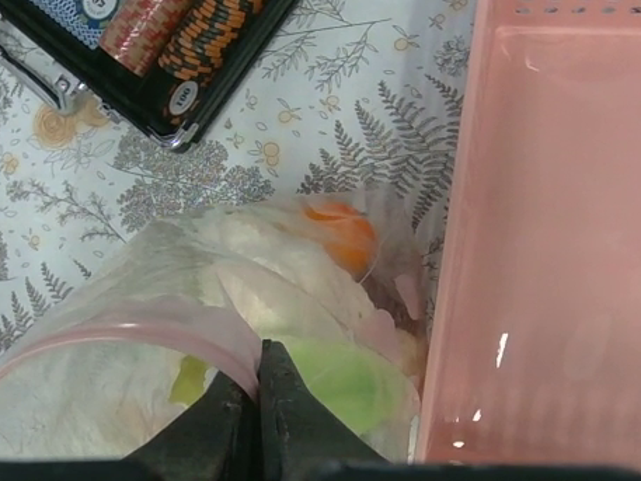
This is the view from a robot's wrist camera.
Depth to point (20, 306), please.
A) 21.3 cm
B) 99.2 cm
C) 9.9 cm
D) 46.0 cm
D
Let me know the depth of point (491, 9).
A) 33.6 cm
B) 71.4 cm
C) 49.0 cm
A
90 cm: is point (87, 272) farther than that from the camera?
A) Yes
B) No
B
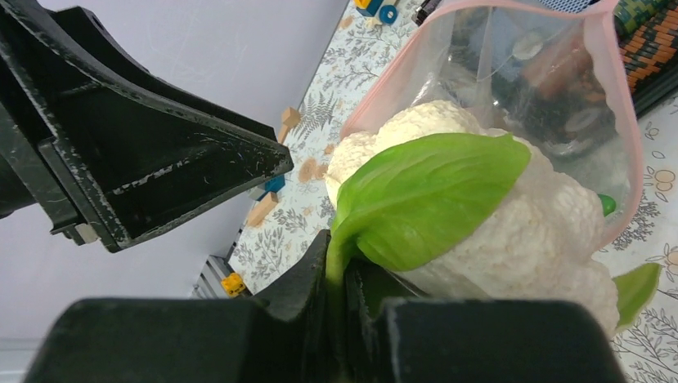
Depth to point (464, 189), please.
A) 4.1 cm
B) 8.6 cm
B
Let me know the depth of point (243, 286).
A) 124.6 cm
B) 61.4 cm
B
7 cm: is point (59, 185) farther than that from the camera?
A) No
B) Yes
B
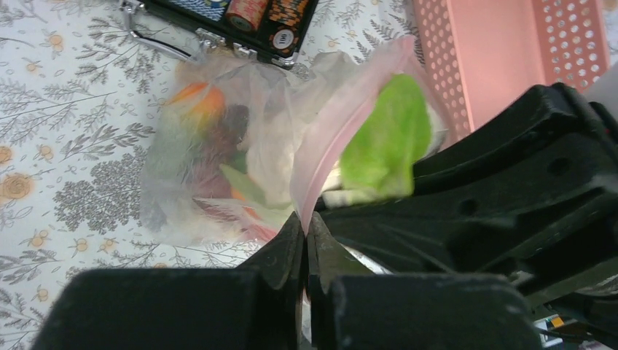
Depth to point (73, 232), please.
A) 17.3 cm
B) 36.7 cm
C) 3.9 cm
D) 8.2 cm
B
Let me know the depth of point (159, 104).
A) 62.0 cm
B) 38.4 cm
B
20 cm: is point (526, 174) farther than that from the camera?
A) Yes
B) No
B
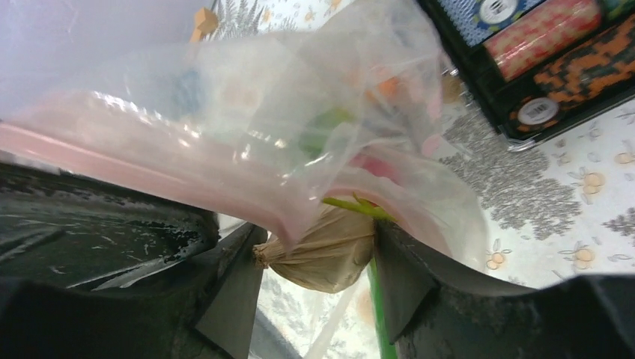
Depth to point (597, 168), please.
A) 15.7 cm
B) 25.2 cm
B
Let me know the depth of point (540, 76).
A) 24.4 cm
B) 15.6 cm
A
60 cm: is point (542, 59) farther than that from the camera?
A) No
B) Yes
A
